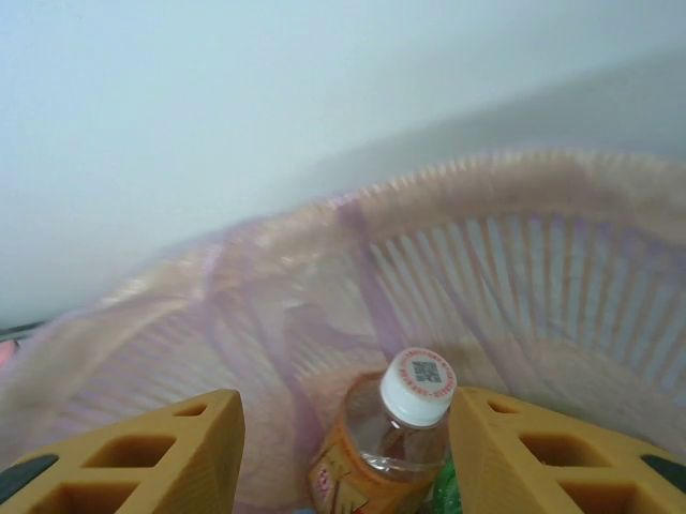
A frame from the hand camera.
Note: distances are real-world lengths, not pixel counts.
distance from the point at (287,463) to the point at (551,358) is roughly 152mm
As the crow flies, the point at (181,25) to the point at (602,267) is 333mm.
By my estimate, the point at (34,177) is 456mm from the camera.
